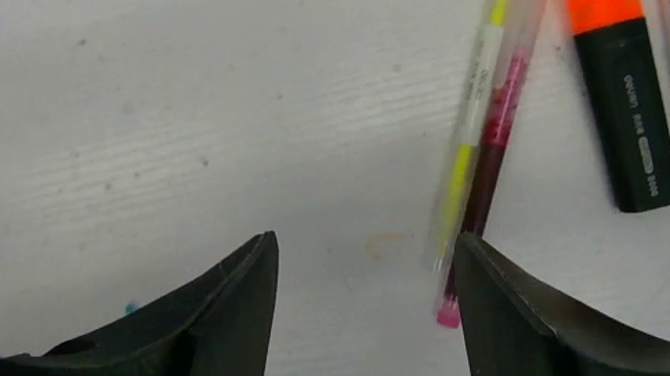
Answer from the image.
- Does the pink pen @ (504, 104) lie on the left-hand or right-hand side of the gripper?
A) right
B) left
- A
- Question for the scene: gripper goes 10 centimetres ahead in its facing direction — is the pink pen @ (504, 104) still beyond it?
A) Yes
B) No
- B
